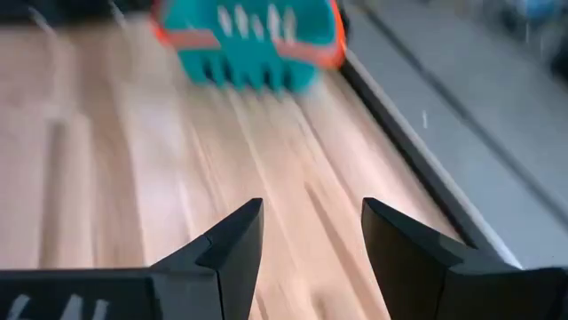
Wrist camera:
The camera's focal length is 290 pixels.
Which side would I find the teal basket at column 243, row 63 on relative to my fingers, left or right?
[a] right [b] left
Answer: [b] left
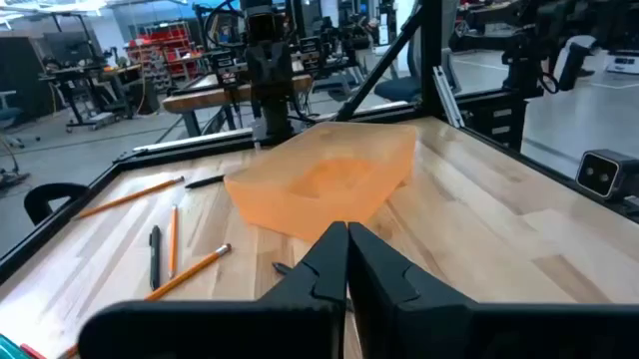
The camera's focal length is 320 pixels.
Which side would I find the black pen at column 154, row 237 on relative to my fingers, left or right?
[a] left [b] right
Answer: [a] left
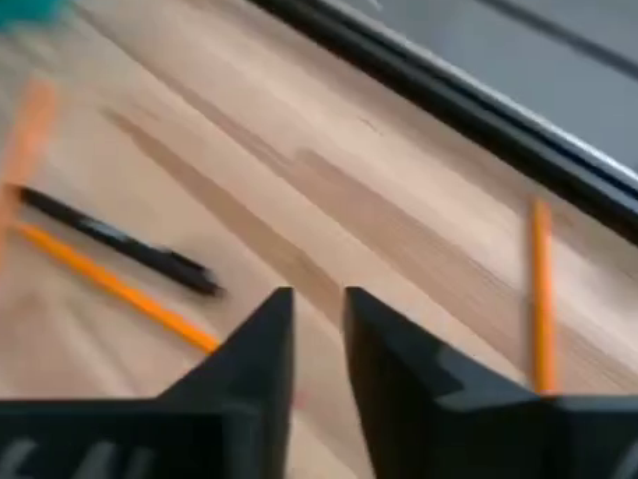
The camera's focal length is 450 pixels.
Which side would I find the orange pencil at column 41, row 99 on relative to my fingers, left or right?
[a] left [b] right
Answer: [a] left
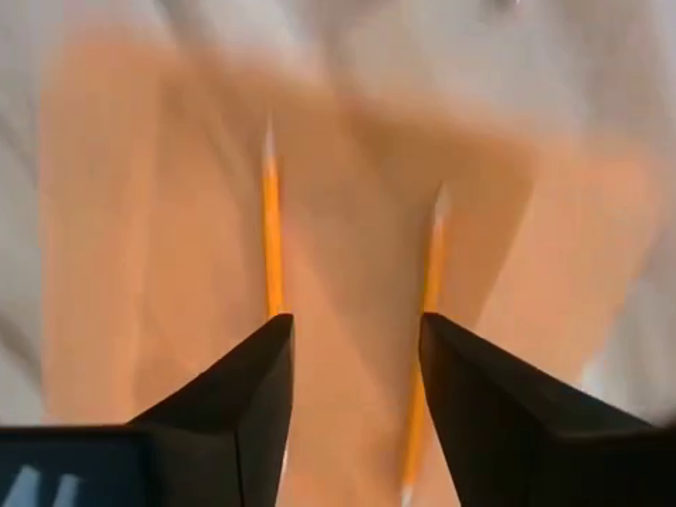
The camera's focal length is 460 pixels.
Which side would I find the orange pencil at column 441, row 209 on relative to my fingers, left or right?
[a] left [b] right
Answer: [b] right
